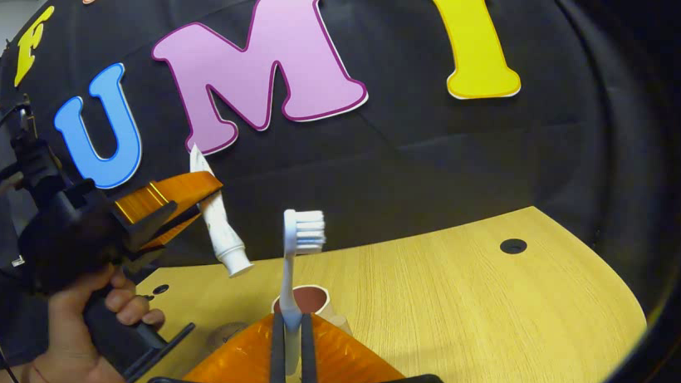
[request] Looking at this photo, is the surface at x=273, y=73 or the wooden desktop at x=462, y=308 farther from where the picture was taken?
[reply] The surface at x=273, y=73.
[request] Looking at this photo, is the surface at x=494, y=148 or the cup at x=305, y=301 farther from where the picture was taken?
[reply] The surface at x=494, y=148.
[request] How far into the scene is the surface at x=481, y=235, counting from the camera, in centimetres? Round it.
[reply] 49 cm.
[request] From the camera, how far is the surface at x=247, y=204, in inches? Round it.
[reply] 21 in.
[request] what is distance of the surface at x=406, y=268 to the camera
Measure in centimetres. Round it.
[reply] 47 cm.
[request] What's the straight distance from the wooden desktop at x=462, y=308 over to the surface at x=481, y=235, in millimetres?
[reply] 219 mm.
